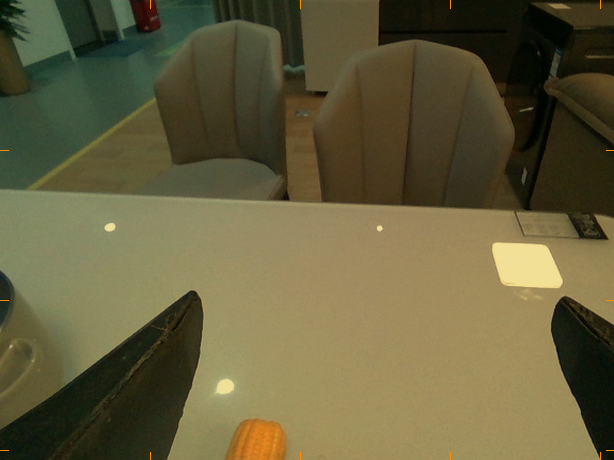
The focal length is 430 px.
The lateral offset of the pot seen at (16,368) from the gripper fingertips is 30.0 cm left.
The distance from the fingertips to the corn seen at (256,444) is 33.5 cm.
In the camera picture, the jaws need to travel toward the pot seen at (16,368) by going down.
